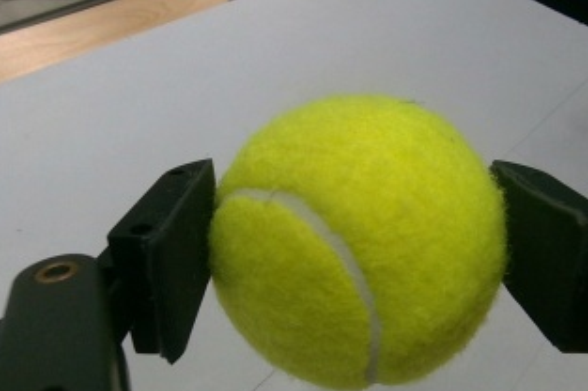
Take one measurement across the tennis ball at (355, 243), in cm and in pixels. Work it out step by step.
Actual size ≈ 6.7 cm
Edges: (211, 243), (504, 243)
Size in pixels = 504 - 211 = 293 px
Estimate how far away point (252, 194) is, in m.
0.09
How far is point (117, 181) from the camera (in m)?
0.26
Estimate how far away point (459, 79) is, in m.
0.37
